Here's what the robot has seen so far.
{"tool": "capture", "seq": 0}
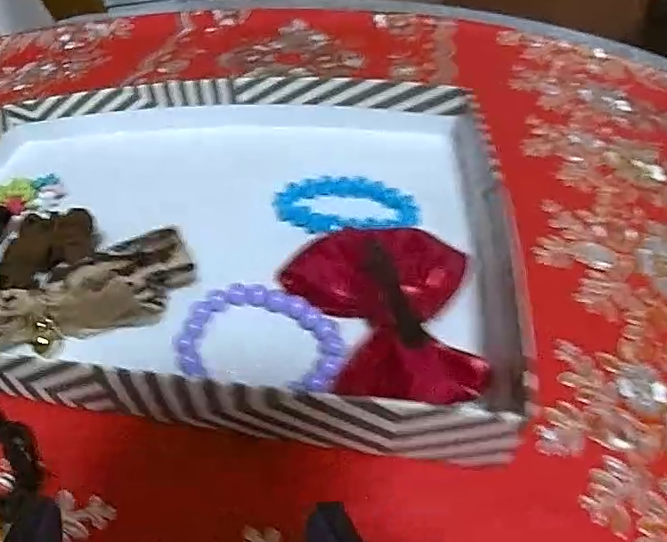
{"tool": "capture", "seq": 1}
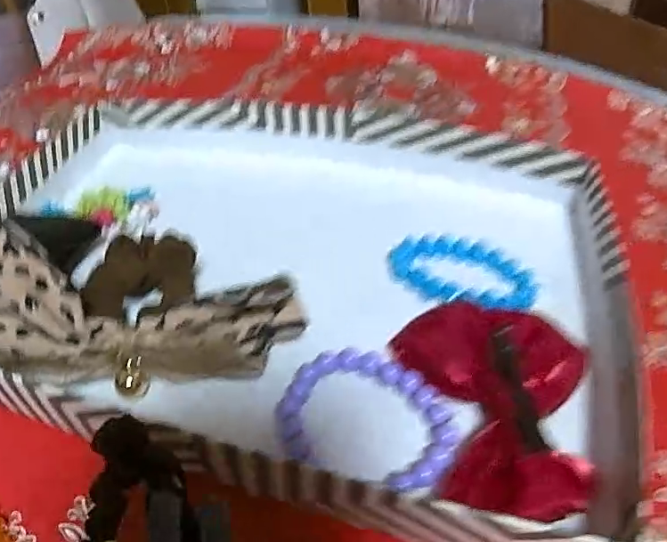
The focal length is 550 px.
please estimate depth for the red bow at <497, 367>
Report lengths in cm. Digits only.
20.2
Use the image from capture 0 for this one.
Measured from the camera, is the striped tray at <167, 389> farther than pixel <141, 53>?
no
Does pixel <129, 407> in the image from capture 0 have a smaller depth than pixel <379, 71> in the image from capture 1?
yes
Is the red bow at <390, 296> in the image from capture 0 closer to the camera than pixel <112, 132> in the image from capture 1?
yes
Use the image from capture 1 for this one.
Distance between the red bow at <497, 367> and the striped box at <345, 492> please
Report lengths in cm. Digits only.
8.3
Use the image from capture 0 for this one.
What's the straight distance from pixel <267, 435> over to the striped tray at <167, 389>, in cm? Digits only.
4.0
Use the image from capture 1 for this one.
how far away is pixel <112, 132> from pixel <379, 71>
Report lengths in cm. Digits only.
24.2
